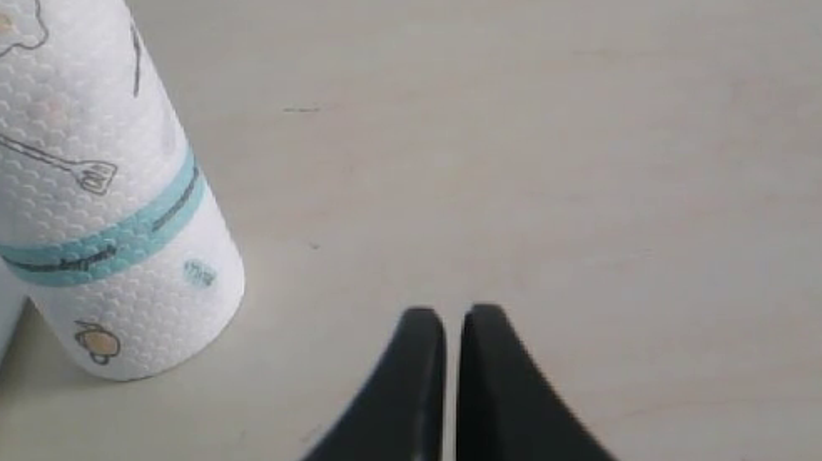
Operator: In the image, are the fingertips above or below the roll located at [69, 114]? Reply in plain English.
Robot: In the image, the fingertips are below the roll located at [69, 114].
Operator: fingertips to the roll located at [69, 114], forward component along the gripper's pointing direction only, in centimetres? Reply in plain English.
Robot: Projected onto the approach axis, the distance from the fingertips to the roll located at [69, 114] comes to 16.0 centimeters.
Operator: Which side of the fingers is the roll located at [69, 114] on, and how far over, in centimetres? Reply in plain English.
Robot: Laterally, the roll located at [69, 114] lies away from the gripper tips by 12.6 centimeters to the left.
